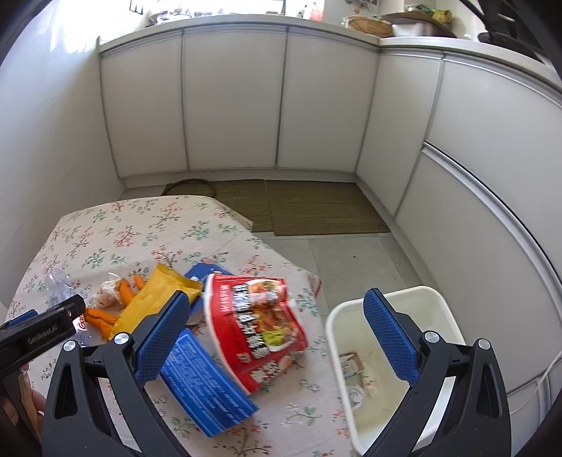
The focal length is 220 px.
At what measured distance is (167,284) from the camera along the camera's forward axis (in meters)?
0.237

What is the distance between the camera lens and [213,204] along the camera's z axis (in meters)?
0.410

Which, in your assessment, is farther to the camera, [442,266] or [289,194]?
[289,194]

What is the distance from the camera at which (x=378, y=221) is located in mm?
852

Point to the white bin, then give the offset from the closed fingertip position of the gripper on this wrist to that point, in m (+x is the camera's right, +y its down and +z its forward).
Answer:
(446, 316), offset (0.270, 0.099, 0.119)

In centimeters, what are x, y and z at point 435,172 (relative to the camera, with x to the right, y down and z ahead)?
(46.3, -17.4, 49.1)

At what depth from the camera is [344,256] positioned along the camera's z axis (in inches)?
27.35

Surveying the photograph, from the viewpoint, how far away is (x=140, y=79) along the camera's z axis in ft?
1.873

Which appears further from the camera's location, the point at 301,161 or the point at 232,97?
the point at 301,161

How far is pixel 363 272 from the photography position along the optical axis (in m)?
0.645

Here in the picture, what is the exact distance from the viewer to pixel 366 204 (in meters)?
0.943

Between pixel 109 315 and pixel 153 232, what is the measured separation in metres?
0.175

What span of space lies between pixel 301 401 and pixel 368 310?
15.7 centimetres

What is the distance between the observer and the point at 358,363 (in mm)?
397

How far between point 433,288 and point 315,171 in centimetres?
73.0

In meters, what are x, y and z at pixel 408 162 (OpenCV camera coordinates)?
(0.447, -0.239, 0.614)

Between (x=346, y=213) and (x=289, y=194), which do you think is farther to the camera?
(x=289, y=194)

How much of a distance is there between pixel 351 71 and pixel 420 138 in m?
0.415
